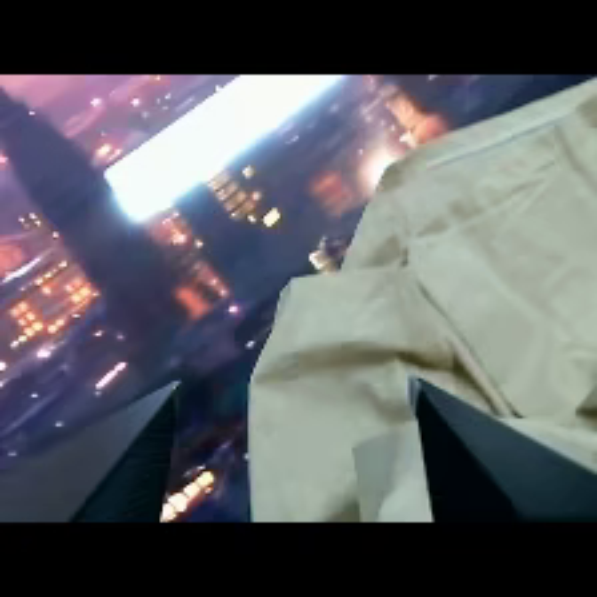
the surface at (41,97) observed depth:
46.2 centimeters.
